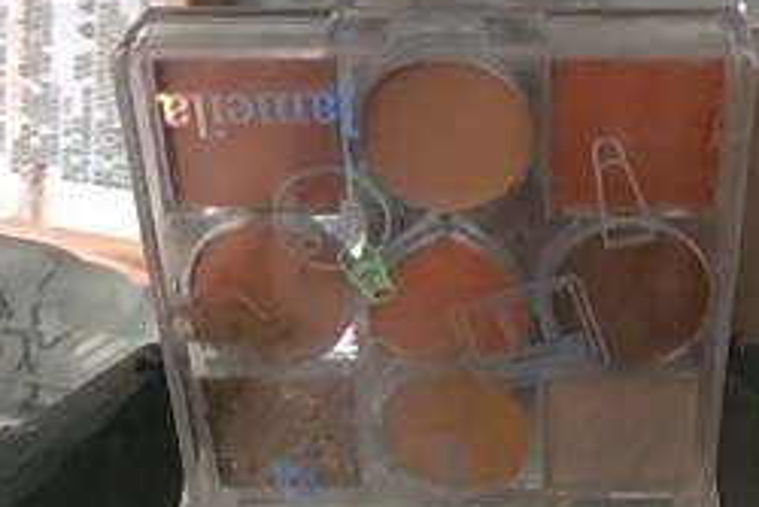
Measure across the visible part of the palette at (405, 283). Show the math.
Actual size ≈ 6.7 cm
Edges: (153, 283), (733, 283)
Size in pixels = 733 - 153 = 580 px
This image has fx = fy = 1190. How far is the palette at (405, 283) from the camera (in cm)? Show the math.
Depth = focal length × actual size / size in pixels = 1190 × 6.7 / 580 = 13.7 cm
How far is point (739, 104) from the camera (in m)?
0.134
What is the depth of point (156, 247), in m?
0.135
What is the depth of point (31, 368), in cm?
20.2
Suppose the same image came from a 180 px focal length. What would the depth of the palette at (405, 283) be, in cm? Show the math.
Depth = focal length × actual size / size in pixels = 180 × 6.7 / 580 = 2.1 cm
